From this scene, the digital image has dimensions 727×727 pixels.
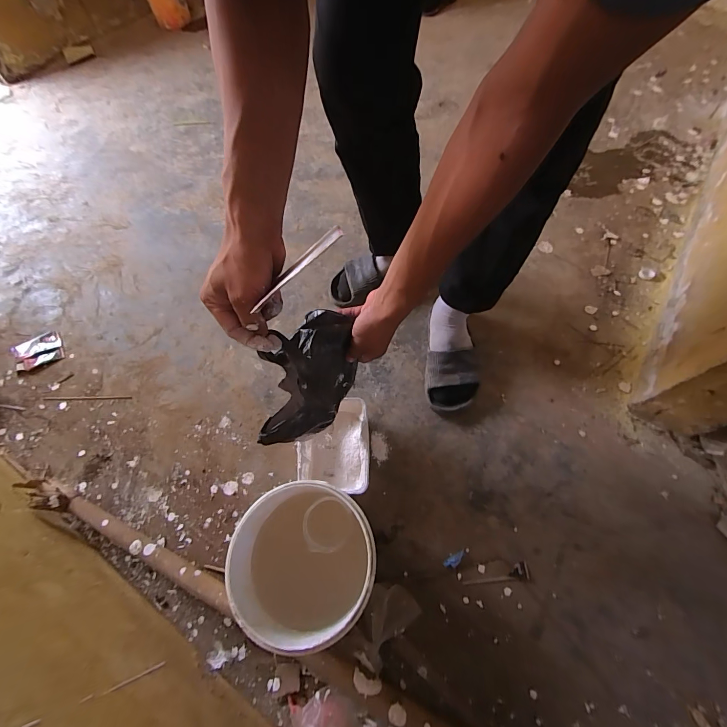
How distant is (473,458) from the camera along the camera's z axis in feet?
2.110

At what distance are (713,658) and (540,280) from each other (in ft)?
2.323

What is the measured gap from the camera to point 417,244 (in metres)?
0.369

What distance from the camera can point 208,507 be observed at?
0.622 m

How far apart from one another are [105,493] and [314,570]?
16.68 inches

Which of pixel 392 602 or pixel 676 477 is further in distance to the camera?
pixel 676 477

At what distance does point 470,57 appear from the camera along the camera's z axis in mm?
1225

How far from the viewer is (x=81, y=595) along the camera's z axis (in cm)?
47.5

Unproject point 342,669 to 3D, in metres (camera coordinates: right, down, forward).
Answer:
(-0.029, 0.423, 0.476)

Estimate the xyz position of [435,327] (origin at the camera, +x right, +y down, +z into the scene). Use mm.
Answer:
(145, -74, 693)

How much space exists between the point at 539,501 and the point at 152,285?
3.180 ft

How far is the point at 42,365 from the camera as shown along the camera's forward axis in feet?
2.483

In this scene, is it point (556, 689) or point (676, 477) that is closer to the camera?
point (556, 689)

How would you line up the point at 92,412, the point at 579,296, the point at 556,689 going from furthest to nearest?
the point at 579,296, the point at 92,412, the point at 556,689

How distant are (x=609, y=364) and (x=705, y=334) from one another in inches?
6.60

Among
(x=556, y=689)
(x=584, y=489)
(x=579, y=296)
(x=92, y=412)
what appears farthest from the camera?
(x=579, y=296)

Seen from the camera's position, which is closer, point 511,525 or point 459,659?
point 459,659

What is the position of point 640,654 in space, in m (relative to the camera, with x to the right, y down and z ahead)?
(0.409, 0.430, 0.507)

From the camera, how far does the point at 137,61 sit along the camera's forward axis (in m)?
1.363

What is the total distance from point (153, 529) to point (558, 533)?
69.7 centimetres

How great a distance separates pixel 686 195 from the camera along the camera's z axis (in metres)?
0.886

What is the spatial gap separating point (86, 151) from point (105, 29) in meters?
0.735

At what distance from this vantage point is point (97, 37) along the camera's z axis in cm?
138.9
